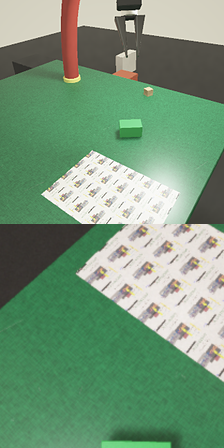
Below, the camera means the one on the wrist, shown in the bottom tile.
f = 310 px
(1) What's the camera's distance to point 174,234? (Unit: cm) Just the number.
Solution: 49.0
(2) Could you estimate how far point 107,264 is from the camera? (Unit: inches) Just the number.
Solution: 19.0
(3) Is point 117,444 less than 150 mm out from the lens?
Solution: nope
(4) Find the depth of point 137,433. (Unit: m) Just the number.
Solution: 0.392
